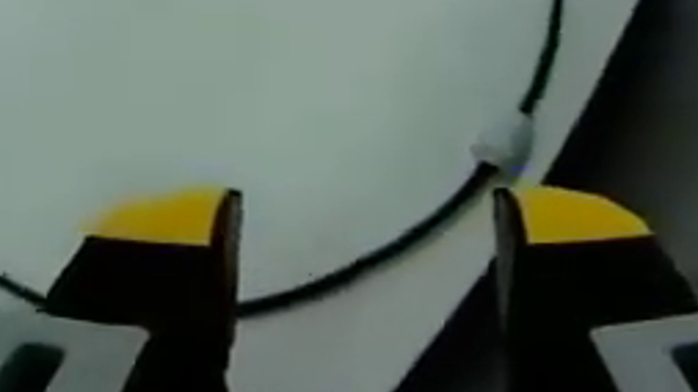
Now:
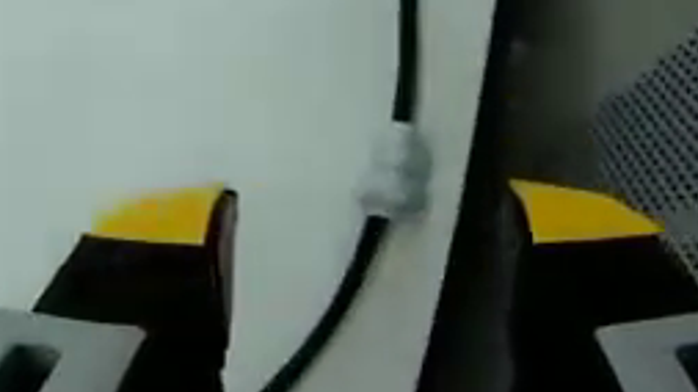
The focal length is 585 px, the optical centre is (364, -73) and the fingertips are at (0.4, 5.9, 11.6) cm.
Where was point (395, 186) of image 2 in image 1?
[508, 147]
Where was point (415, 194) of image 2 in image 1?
[519, 158]
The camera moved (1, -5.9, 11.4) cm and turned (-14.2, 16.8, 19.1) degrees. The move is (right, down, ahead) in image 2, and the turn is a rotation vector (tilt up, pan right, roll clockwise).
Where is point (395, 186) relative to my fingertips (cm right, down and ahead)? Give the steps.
In image 1: (508, 147)
Lens distortion: significant, but it mostly cancels in the depth
Without the rotation = (508, 147) rotated by (14.2, -16.8, -19.1) degrees = (368, -37)
Parallax in y = -37 - 186 = -223 px
Pixels from centre = -37 - (-73) = 36 px
Depth = (focal length * move down - pixels from centre * move ahead) / parallax = (585 * (-5.9) - 36 * 11.4) / (-223) = (-3451.5 - 410.4) / (-223) = -3861.9 / (-223) = 17.3 cm
Right of the camera ~ 1.0 cm
Down from the camera ~ 8.2 cm
From the fingertips = (right, down, depth) - fingertips = (1.0, 8.2, 17.3) - (0.4, 5.9, 11.6) = (0.6, 2.3, 5.7) cm
Is that point where the fingertips would close? no
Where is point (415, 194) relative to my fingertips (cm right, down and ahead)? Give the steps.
In image 1: (519, 158)
Lens distortion: significant, but it mostly cancels in the depth
Without the rotation = (519, 158) rotated by (14.2, -16.8, -19.1) degrees = (380, -32)
Parallax in y = -32 - 194 = -226 px
Pixels from centre = -32 - (-73) = 41 px
Depth = (focal length * move down - pixels from centre * move ahead) / parallax = (585 * (-5.9) - 41 * 11.4) / (-226) = (-3451.5 - 467.4) / (-226) = -3918.9 / (-226) = 17.3 cm
Right of the camera ~ 1.6 cm
Down from the camera ~ 8.5 cm
From the fingertips = (right, down, depth) - fingertips = (1.6, 8.5, 17.3) - (0.4, 5.9, 11.6) = (1.2, 2.6, 5.7) cm
Is that point where the fingertips would close? no
